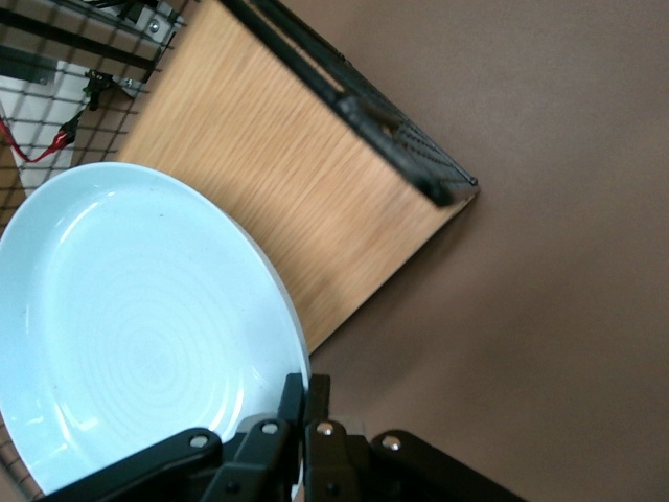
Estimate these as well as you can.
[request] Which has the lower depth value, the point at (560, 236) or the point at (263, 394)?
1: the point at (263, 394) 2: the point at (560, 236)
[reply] 1
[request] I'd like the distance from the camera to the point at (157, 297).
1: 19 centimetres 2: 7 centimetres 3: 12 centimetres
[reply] 1
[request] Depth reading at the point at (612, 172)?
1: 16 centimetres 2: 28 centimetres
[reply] 2
